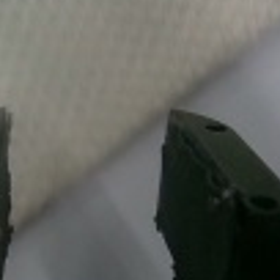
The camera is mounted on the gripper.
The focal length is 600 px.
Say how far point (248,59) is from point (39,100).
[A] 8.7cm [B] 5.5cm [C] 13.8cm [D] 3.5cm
[B]
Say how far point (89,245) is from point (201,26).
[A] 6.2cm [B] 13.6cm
[A]
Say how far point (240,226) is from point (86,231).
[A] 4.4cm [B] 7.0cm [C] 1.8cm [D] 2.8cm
[B]
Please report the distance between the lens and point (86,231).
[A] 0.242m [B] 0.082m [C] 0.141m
[C]
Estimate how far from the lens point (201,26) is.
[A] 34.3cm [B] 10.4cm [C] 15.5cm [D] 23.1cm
[C]
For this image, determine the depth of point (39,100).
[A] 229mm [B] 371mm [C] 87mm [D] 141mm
[D]
